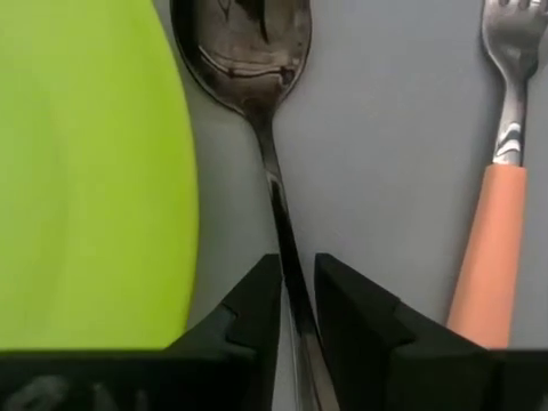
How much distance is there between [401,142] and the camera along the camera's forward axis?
115 mm

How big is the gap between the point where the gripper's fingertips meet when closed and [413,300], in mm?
36

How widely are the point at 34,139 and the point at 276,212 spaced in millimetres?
77

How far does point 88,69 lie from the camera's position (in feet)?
0.336

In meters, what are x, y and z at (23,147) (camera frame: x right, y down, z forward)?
(-0.077, -0.018, 0.111)

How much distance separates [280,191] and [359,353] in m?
0.054

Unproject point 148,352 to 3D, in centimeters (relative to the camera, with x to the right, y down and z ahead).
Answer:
(-1.2, 1.4, 3.4)

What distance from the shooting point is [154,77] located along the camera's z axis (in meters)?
0.099

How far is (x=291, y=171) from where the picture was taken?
4.51 inches

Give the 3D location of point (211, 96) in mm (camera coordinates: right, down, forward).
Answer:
(-19, -33, 112)

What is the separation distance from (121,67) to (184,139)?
0.091 ft

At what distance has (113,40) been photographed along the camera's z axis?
0.101m

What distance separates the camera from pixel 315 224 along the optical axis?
0.114 metres

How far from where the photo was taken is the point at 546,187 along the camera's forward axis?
0.359ft

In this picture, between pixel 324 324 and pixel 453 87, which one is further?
pixel 453 87

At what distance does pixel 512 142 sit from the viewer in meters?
0.108

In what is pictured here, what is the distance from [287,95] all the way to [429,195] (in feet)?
0.176

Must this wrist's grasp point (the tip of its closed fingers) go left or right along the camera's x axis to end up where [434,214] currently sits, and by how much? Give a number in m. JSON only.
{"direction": "right", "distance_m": 0.041}

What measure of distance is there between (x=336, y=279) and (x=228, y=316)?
0.030m

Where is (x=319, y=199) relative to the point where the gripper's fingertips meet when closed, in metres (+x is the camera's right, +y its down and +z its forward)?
(0.005, -0.020, 0.005)

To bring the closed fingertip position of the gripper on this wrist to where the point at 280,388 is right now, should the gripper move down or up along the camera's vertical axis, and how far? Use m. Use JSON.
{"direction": "down", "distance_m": 0.037}

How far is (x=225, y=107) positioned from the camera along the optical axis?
114mm

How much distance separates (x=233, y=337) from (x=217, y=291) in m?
0.055
